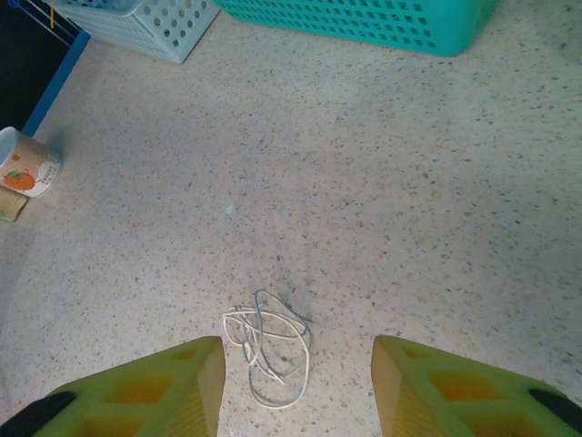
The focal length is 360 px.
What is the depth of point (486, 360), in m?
0.194
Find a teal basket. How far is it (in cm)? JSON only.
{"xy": [441, 27], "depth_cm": 23.6}
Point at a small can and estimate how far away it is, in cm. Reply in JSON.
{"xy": [31, 166], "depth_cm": 45.2}
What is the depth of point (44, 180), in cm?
47.0
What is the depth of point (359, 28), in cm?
29.0
